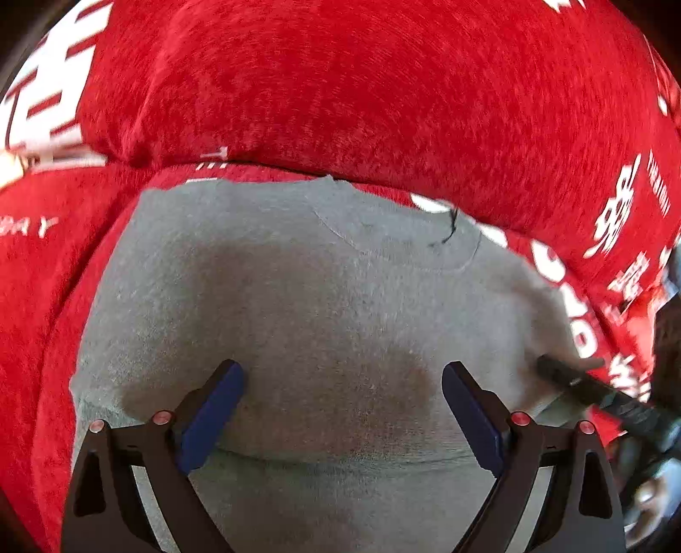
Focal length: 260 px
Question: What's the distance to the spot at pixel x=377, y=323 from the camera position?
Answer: Maybe 16.0 cm.

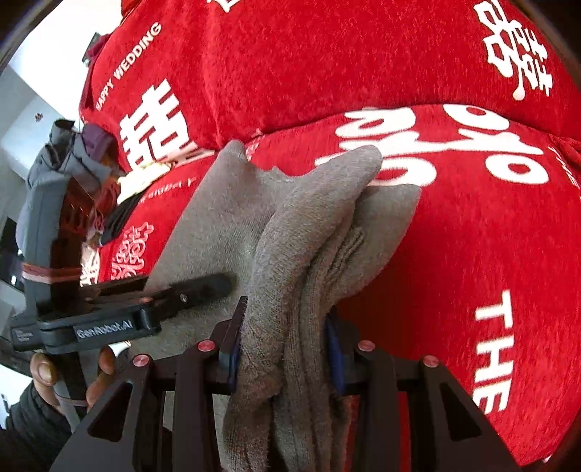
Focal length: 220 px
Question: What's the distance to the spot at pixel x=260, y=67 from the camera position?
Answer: Maybe 29.6 cm.

